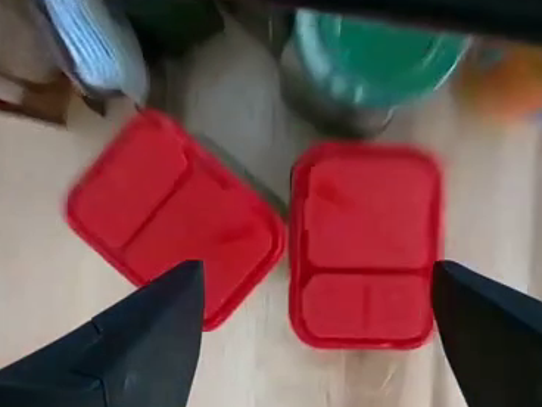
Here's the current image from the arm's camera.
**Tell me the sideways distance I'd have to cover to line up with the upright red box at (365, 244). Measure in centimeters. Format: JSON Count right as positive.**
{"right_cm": 1.8}

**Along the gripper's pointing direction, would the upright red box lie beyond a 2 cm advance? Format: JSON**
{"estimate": true}

